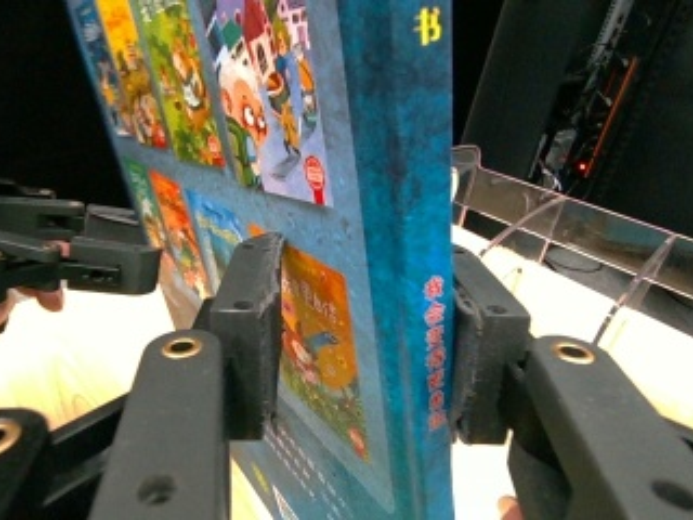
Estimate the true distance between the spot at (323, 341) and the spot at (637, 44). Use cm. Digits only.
199.3

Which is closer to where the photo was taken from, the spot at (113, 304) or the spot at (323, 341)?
spot at (323, 341)

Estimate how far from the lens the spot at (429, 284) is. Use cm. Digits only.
7.9

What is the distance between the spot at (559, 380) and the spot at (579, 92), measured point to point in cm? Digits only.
202.3

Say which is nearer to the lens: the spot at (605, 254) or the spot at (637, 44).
spot at (605, 254)

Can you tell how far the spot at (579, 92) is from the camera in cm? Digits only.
180.2

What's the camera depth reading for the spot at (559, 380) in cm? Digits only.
6.9

